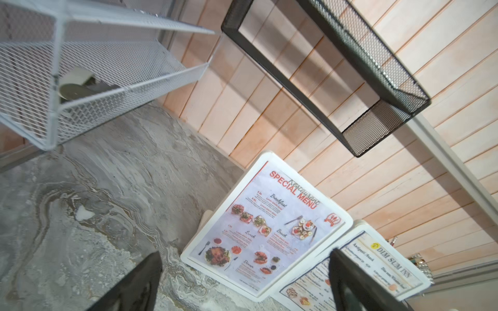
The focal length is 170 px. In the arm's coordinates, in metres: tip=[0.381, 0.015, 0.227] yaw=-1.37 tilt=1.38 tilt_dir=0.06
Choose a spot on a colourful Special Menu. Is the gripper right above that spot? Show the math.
Colourful Special Menu: pixel (265, 229)
Where the gripper would land: below the picture
Error right in the picture ≈ 0.108 m
Error up in the picture ≈ 0.093 m
Picture right, in the arm's axes = (cos(yaw), sin(yaw)) = (cos(-1.37), sin(-1.37)) = (0.199, -0.980)
Picture up, in the arm's axes = (-sin(yaw), cos(yaw)) = (0.980, 0.199)
Move = error right * picture right + error up * picture up = 0.108 * (0.199, -0.980) + 0.093 * (0.980, 0.199) = (0.113, -0.087) m
Goal = tip + move = (0.381, 0.015) + (0.113, -0.087) = (0.494, -0.072) m
Length of the move = sqrt(0.113^2 + (-0.087)^2) = 0.143 m
Lined up (within 0.02 m)? 0.143 >= 0.02, so no
